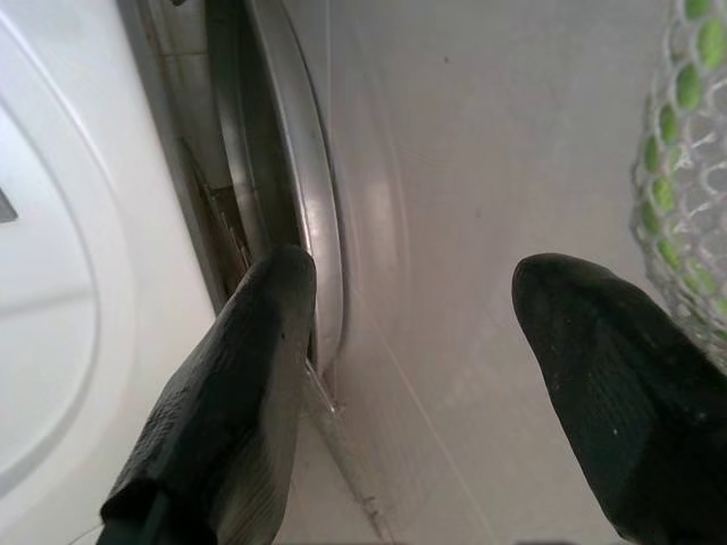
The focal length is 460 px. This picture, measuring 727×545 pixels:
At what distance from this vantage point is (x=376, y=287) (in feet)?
1.240

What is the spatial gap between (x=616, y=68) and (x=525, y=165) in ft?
0.177

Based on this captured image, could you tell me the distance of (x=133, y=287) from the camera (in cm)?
26.0

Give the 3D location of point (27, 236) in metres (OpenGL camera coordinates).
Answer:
(-0.160, 0.014, -0.221)

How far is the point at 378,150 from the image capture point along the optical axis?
304mm

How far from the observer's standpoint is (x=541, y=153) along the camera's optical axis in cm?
17.5

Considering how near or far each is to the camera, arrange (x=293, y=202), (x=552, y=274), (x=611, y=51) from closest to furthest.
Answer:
(x=552, y=274), (x=611, y=51), (x=293, y=202)

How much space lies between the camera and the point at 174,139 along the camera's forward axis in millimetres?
221

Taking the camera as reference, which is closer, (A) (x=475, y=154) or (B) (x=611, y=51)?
(B) (x=611, y=51)

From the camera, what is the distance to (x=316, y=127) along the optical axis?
1.091 feet

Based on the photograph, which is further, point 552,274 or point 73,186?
point 73,186

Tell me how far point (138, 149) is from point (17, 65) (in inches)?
2.00

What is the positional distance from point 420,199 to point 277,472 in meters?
0.223

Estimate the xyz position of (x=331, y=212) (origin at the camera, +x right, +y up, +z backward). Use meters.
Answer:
(-0.023, 0.042, -0.360)

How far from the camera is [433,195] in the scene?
0.847 feet

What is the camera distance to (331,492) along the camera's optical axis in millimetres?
553

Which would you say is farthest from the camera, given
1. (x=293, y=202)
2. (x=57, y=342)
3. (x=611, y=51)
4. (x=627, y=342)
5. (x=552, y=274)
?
(x=293, y=202)

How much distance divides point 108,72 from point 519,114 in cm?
16.8

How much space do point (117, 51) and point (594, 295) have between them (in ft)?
0.649

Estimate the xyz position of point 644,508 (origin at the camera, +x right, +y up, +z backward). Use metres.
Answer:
(0.039, -0.033, -0.061)

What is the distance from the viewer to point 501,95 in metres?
0.187

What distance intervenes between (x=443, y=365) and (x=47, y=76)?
260 millimetres

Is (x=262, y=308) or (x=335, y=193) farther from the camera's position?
(x=335, y=193)
